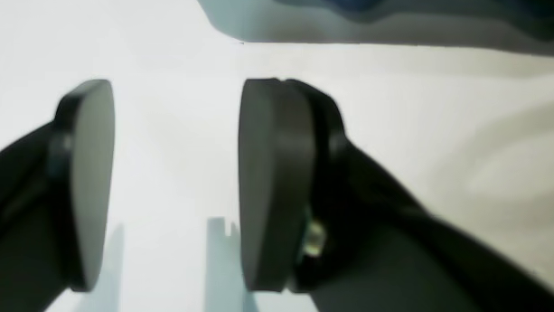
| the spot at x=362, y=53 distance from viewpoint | 19.1 centimetres. |
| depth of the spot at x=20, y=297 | 7.6 centimetres. |
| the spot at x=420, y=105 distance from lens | 18.5 centimetres. |
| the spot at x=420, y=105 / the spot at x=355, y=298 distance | 11.4 centimetres. |
